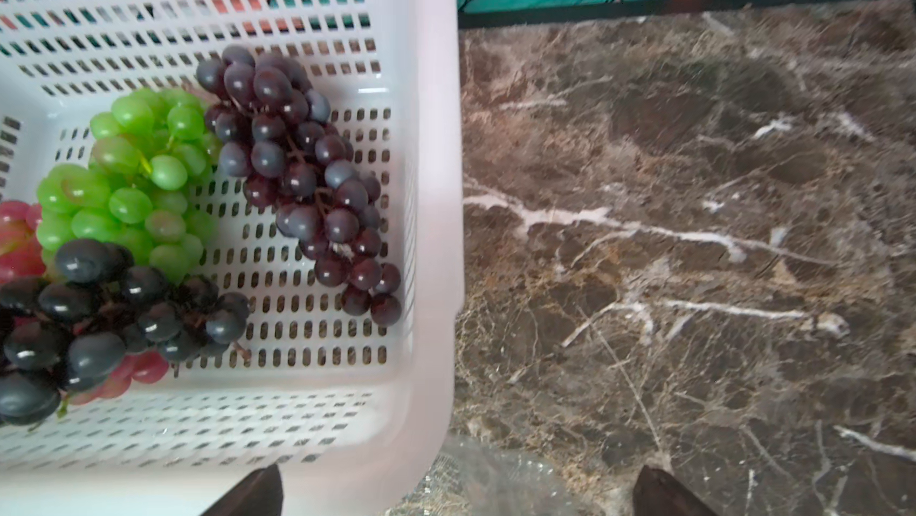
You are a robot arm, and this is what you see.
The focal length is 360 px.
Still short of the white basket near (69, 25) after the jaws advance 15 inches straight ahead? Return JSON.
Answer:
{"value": false}
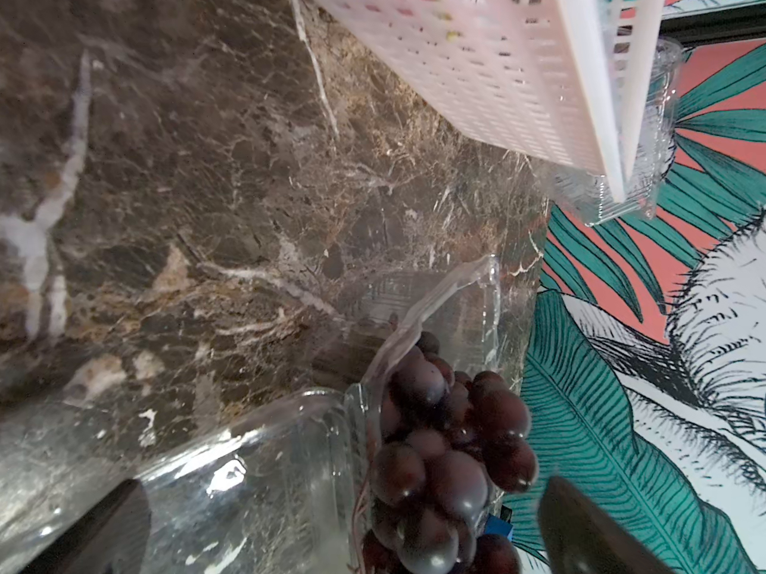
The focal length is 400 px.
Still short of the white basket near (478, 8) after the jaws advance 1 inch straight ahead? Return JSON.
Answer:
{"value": true}
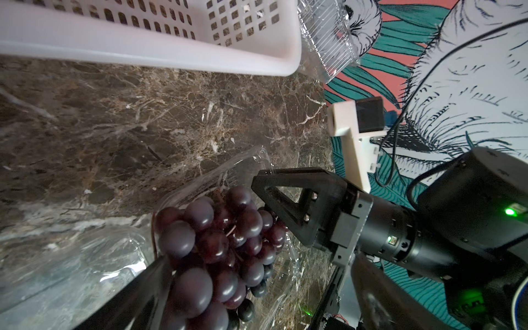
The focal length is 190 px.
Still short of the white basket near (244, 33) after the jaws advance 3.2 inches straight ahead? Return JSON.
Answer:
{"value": true}
